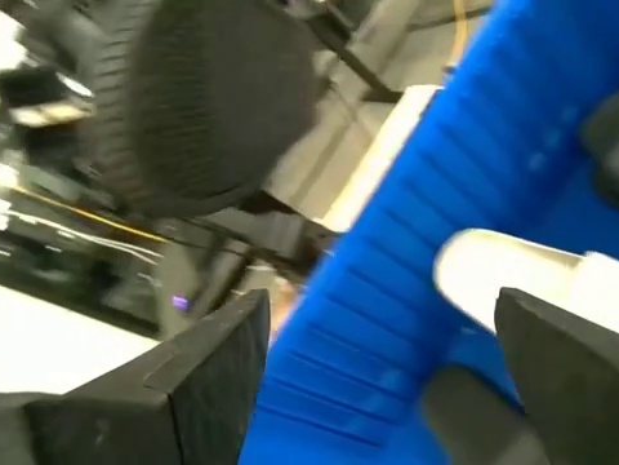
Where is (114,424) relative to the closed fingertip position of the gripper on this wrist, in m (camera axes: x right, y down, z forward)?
(-0.042, 0.003, -0.060)

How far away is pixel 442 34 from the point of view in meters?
2.56

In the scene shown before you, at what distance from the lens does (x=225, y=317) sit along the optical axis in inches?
3.44

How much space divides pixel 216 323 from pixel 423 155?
0.33 metres

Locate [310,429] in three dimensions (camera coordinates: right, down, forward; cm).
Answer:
(0.1, 20.1, 42.6)

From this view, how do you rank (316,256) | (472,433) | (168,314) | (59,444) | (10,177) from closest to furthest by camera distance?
(59,444) < (472,433) < (316,256) < (168,314) < (10,177)

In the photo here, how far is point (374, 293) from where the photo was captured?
0.41 m

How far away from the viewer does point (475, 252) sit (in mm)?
366

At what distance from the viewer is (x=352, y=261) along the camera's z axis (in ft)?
1.28

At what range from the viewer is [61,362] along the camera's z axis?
3.13m

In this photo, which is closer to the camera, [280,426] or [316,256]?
[280,426]

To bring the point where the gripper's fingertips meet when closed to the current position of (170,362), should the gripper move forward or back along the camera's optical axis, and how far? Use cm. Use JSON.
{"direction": "back", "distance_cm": 4.0}

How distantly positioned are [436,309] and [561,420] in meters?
0.38

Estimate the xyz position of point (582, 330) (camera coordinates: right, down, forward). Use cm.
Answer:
(5.3, 1.9, 7.6)

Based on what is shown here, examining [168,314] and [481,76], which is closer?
[481,76]

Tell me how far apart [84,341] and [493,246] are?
3530 mm

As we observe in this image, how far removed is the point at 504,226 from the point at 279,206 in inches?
24.08

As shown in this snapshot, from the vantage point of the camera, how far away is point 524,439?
33.0cm

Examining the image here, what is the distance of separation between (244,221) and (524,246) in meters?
0.42

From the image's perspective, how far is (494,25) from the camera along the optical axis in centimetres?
37.6

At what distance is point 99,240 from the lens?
321.0cm

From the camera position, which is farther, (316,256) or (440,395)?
(316,256)

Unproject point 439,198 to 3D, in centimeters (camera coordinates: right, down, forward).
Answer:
(12.7, -3.4, 40.0)

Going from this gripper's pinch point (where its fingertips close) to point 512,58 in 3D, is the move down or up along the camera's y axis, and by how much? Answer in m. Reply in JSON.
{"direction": "up", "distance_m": 0.187}

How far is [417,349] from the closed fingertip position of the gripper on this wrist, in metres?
0.37

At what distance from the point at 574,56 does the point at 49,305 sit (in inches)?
141.74

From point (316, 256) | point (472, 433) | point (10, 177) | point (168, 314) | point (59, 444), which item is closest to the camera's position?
point (59, 444)
